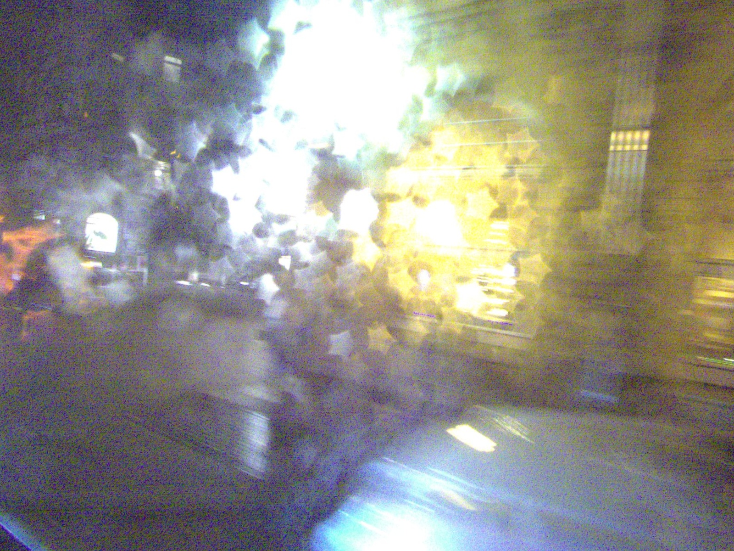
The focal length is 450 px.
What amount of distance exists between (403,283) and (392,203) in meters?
1.07

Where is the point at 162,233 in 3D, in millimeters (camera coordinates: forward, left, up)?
(30432, 14061, 2730)

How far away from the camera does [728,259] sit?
14.5 feet

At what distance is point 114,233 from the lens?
95.6 ft

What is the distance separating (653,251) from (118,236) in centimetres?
3125

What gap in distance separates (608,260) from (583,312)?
54cm

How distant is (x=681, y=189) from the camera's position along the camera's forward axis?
437cm

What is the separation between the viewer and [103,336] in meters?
6.93

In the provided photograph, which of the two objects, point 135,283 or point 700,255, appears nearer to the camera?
point 700,255

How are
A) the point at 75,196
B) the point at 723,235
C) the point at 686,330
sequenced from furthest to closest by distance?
1. the point at 75,196
2. the point at 723,235
3. the point at 686,330

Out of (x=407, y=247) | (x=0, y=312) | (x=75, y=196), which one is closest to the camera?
(x=407, y=247)

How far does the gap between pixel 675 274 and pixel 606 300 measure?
596 millimetres

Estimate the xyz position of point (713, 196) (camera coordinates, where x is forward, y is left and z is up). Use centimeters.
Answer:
(453, -330, 72)

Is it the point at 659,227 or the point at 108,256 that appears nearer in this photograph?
the point at 659,227

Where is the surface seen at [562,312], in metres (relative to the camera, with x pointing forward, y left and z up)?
(4.79, -2.01, -0.36)

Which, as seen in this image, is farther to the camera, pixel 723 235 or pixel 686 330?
pixel 723 235

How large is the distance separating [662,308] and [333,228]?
3807 mm

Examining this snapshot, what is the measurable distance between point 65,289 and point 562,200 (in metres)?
10.3

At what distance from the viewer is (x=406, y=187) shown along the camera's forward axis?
20.3 ft

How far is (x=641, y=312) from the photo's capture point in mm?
4425

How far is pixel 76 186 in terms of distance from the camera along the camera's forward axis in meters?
27.5

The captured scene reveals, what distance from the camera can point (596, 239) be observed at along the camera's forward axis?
15.3 feet

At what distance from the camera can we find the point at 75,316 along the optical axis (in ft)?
28.0
